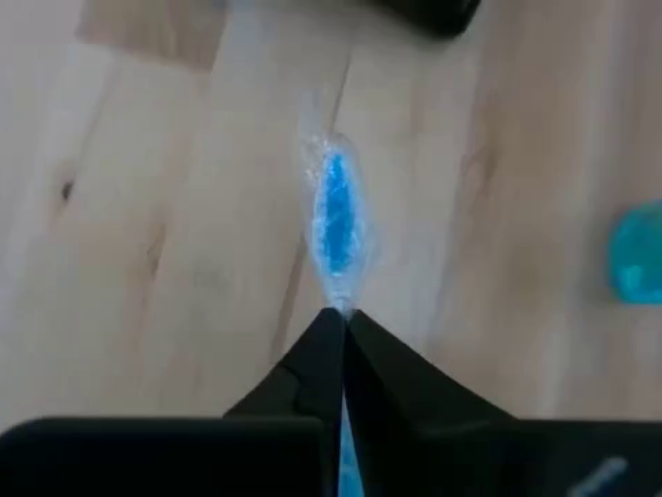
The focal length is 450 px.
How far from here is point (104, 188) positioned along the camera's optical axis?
131mm

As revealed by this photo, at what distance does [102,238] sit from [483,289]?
0.118m

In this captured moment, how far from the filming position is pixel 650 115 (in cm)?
15.9

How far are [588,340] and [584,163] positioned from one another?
0.188ft

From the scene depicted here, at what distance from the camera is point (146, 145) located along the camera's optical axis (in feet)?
0.442

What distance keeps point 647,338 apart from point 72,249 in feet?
0.593

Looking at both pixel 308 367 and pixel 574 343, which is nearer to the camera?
pixel 308 367

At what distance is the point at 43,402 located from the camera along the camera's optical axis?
0.121 m

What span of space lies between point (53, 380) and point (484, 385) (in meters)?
0.128

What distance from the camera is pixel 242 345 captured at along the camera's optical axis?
13.1 cm

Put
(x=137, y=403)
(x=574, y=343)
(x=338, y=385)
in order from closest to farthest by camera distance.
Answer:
(x=338, y=385), (x=137, y=403), (x=574, y=343)

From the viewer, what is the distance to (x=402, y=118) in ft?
0.482

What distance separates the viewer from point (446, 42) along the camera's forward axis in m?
0.152

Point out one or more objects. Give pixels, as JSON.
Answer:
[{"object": "clear wrapper", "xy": [335, 220]}, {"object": "handle", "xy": [338, 298]}]

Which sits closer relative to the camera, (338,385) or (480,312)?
(338,385)

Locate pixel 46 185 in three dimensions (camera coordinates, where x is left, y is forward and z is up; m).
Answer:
(0.086, 0.129, 0.019)

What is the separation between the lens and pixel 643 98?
0.159m

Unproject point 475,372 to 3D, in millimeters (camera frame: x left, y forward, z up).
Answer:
(-44, 139, -38)
